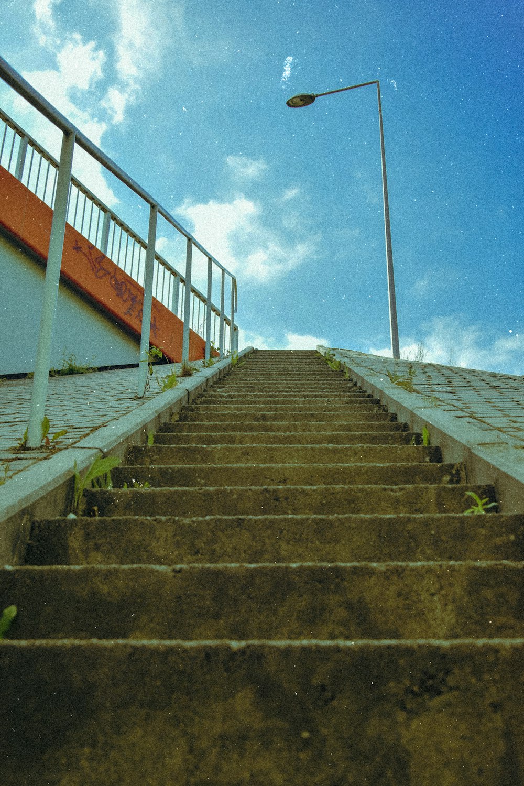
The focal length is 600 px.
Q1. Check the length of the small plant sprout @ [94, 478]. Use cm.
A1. 24cm.

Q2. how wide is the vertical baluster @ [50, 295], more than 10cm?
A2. Nope.

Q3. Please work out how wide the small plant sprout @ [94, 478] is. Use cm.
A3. 15cm.

